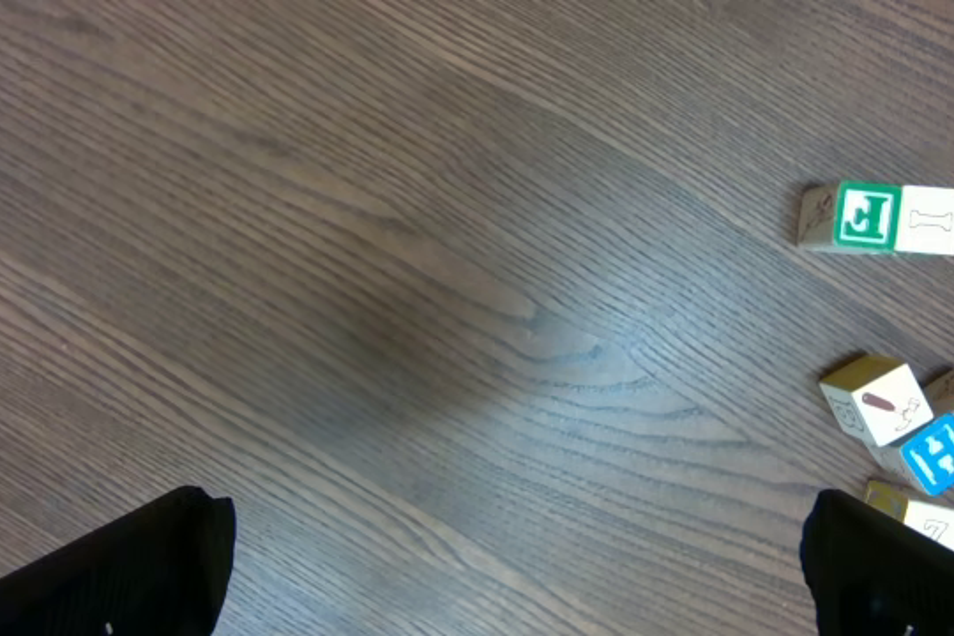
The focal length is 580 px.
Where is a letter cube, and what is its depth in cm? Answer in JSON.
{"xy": [873, 391], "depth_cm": 27.0}
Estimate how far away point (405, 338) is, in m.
0.30
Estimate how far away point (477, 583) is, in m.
0.30
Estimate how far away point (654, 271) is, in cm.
29.6
